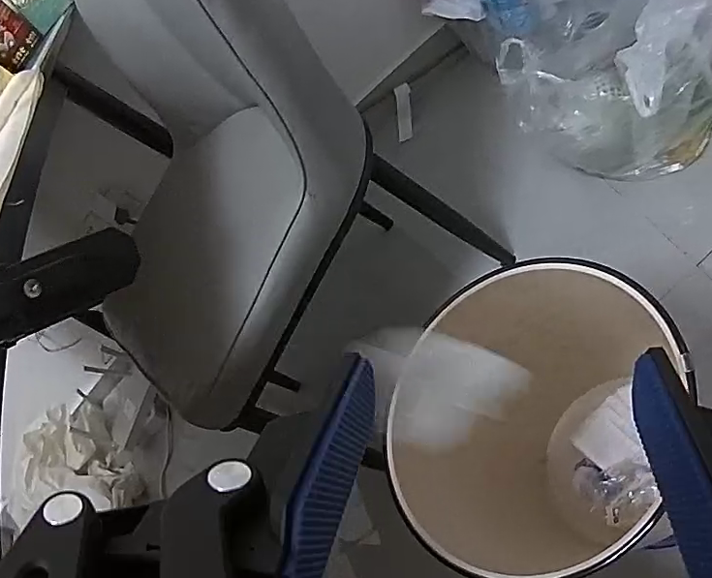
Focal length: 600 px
How far is pixel x=285, y=295 from me, looking through this camera?
=> Approximately 64.2 cm.
Pixel x=267, y=551 from the cluttered table located at x=6, y=145, distance?
=> My estimate is 57.9 cm.
Farther one, the cluttered table located at x=6, y=145 or pixel x=267, y=551?
=> The cluttered table located at x=6, y=145 is farther.
What depth would a depth sensor at the camera report for pixel x=611, y=554?
=> About 31.5 cm.
